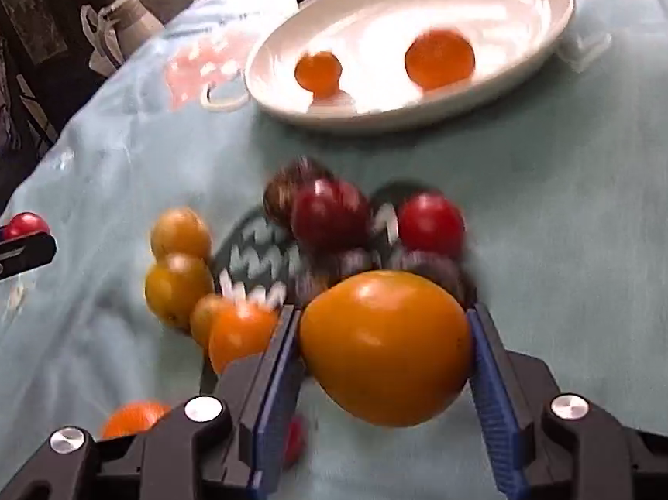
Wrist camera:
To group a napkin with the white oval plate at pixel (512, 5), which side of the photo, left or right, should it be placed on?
right
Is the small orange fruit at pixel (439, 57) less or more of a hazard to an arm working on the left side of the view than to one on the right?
less
